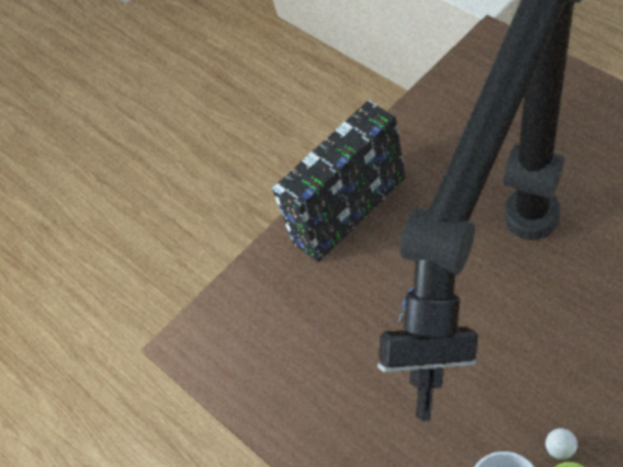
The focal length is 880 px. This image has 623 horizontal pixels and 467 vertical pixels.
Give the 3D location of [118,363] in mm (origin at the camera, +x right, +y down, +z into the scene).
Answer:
(-508, 344, 2341)

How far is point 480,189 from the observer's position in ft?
3.55

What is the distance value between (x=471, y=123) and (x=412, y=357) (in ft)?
0.98

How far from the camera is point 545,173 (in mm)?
1296

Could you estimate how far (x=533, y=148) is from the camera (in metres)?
1.27

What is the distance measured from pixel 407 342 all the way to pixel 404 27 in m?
1.52

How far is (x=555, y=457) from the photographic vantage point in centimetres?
120.0

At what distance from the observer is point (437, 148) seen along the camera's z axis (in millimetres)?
1560

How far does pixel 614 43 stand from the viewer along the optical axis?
261.6cm

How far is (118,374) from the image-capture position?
2.32 metres

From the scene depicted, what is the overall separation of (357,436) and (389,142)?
1.550 ft

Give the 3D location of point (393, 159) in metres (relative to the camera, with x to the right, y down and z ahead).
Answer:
(0.138, -0.123, 1.472)

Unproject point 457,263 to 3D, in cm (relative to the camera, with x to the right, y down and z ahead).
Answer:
(18.0, 3.7, 107.3)

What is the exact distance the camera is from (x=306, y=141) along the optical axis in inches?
103.70

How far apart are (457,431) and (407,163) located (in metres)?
0.50

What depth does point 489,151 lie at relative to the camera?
1073 millimetres
